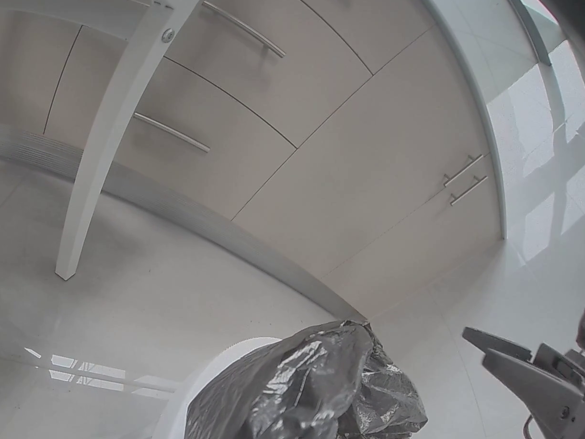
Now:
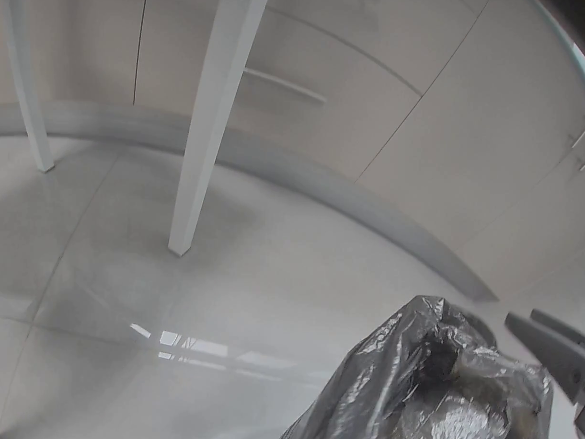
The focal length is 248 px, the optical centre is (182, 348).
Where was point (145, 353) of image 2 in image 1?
[27, 368]
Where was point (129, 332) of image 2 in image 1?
[16, 350]
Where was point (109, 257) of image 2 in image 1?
[0, 278]
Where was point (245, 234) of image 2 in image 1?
[128, 263]
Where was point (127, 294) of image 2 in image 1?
[14, 313]
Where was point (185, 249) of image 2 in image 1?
[70, 274]
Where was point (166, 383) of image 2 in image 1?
[47, 396]
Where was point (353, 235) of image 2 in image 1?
[229, 267]
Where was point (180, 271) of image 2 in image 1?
[65, 295]
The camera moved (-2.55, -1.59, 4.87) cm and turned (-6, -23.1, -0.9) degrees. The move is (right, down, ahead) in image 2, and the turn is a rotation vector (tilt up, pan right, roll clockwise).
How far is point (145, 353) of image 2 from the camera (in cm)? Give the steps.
Match in image 1: (27, 368)
Lens distortion: too large to triangulate
Depth by eye ≈ 30.4 cm
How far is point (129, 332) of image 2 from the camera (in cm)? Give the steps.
Match in image 1: (16, 350)
Lens distortion: too large to triangulate
Depth by eye ≈ 31.0 cm
